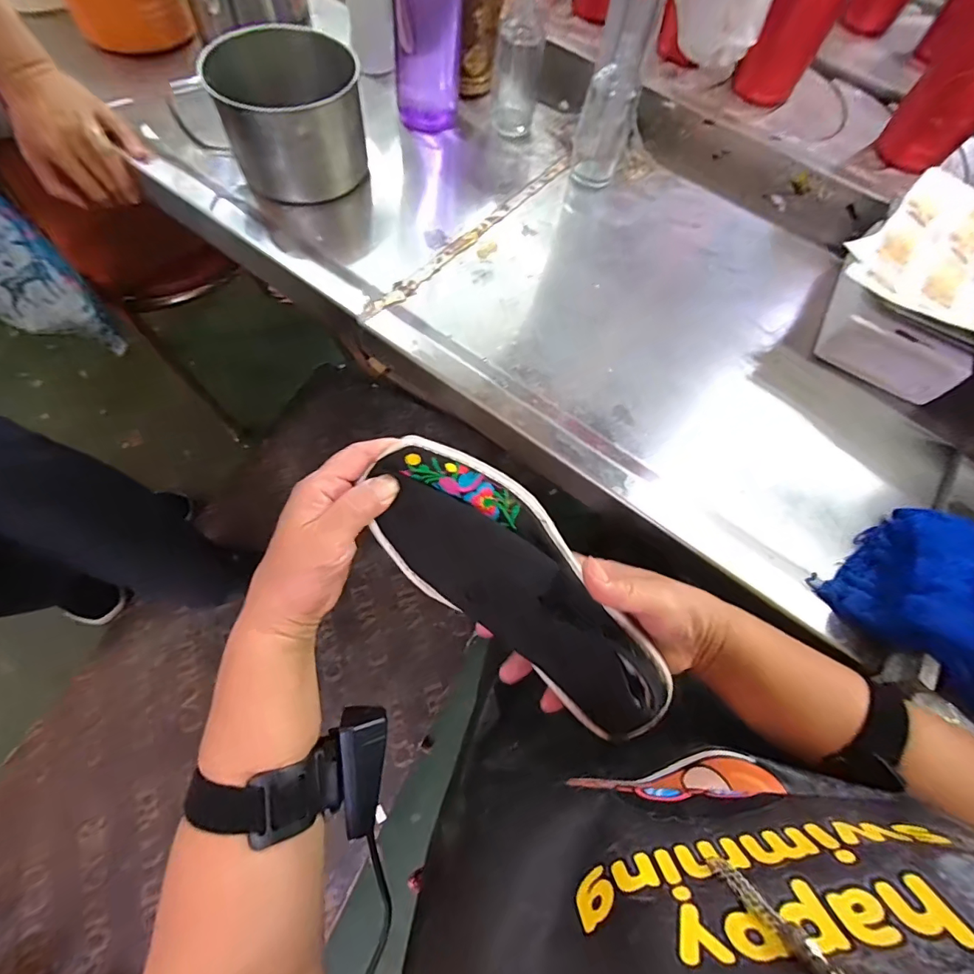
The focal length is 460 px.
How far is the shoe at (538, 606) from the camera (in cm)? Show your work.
Edge pixels: (376, 460), (670, 702)
Physical size across the view ≈ 23.9 cm
Size in the image = √((670 - 376)² + (702 - 460)²) = 381 px
Distance = focal length × physical size / size in the image = 460 × 23.9 / 381 = 28.9 cm
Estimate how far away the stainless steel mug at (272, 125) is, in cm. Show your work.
Edge pixels: (282, 23), (282, 204)
Physical size across the view ≈ 18.0 cm
Size in the image = 204 - 23 = 181 px
Distance = focal length × physical size / size in the image = 460 × 18.0 / 181 = 45.7 cm
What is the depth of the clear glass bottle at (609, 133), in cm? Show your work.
Edge pixels: (624, 65), (585, 186)
Physical size across the view ≈ 14.1 cm
Size in the image = √((624 - 585)² + (186 - 65)²) = 127 px
Distance = focal length × physical size / size in the image = 460 × 14.1 / 127 = 51.1 cm
